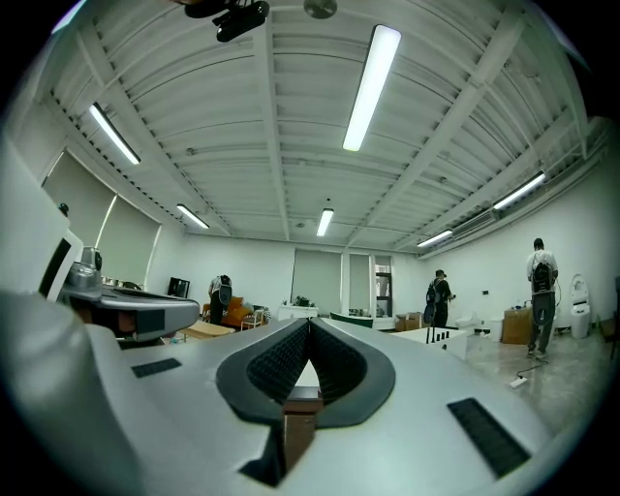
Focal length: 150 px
depth reading for point (x=189, y=248)	4.17 meters
depth at point (x=273, y=276)	4.29 meters
point (x=250, y=161) camera distance	1.91 meters
distance from point (x=286, y=137) to point (x=387, y=175)	1.60 meters
closer one (point (x=387, y=175), point (x=286, y=137))	point (x=286, y=137)
point (x=261, y=296) distance from viewpoint	4.05 meters
